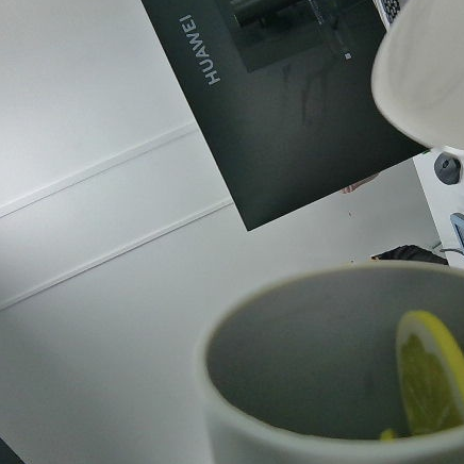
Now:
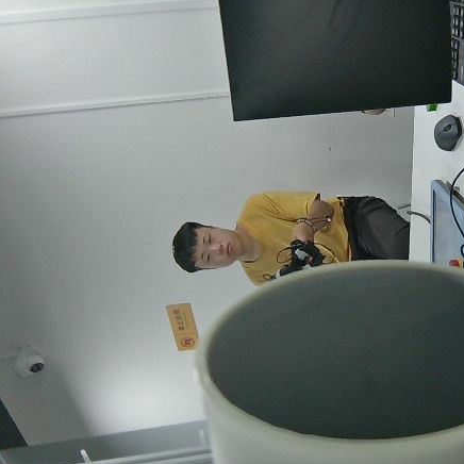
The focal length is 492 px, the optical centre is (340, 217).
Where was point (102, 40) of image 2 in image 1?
[117, 190]
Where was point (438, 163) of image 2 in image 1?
[451, 197]
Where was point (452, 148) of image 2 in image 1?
[457, 180]
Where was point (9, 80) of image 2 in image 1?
[45, 252]
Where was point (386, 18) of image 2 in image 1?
[351, 96]
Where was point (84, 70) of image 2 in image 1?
[108, 221]
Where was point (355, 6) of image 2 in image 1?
[320, 96]
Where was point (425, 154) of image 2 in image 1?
[435, 193]
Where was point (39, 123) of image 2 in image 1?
[82, 282]
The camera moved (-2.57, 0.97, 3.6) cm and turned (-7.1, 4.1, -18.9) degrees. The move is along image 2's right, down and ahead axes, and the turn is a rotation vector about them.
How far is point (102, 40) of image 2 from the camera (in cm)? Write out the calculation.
Match in image 1: (117, 190)
Lens distortion: small
Without the rotation = (117, 190) rotated by (7.1, -4.1, 18.9) degrees = (100, 45)
Shift in y = 45 − 40 = 5 px, too small to triangulate
Estimated depth ≈ 231.2 cm
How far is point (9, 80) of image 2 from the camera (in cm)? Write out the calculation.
Match in image 1: (45, 252)
Lens distortion: small
Without the rotation = (45, 252) rotated by (7.1, -4.1, 18.9) degrees = (7, 83)
Shift in y = 83 − 80 = 3 px, too small to triangulate
Estimated depth ≈ 233.3 cm
